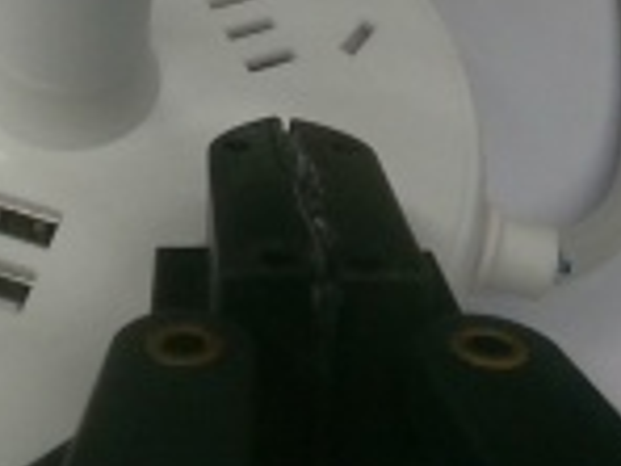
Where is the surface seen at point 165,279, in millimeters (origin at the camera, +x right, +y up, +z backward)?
(-16, -5, -100)

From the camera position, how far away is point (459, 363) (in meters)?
0.074

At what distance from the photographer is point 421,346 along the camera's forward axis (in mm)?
76

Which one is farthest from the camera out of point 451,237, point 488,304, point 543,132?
point 543,132

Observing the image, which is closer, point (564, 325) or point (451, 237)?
point (451, 237)

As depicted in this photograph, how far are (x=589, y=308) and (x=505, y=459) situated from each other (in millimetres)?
99

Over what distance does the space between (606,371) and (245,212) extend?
8.8 cm

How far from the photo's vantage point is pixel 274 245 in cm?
8.2

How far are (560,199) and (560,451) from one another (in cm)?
10.9

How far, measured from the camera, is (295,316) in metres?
0.079

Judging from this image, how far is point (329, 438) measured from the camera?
0.267 feet

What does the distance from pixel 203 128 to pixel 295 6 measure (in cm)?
2.8

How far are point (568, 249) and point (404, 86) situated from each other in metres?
0.039

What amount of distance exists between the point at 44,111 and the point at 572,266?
0.275 feet

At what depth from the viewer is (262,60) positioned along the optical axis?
0.430ft

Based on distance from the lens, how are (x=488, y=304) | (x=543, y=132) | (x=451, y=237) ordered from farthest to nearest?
(x=543, y=132)
(x=488, y=304)
(x=451, y=237)

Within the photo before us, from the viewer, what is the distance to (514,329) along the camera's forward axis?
7.9 centimetres

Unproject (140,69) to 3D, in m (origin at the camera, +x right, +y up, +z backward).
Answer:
(-0.022, 0.021, -0.115)

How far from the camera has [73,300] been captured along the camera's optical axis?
10.7cm

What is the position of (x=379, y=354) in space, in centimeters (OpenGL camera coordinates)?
(0.6, -1.0, -8.0)

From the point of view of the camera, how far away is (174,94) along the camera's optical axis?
0.408 feet

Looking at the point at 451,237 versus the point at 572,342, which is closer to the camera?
the point at 451,237
